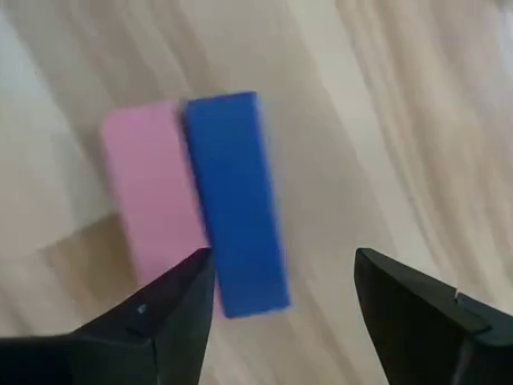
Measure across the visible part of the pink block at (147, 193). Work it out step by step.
Actual size ≈ 2.5 cm
Edge pixels: (117, 200), (193, 183)
Size in pixels = √((193 - 117)² + (200 - 183)²) = 78 px
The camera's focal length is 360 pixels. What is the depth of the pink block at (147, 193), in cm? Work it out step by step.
Depth = focal length · actual size / size in pixels = 360 · 2.5 / 78 = 11.5 cm
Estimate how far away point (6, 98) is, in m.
0.124
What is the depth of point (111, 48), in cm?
12.6
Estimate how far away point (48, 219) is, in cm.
13.1
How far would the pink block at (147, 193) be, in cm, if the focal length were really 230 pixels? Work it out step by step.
Depth = focal length · actual size / size in pixels = 230 · 2.5 / 78 = 7.4 cm
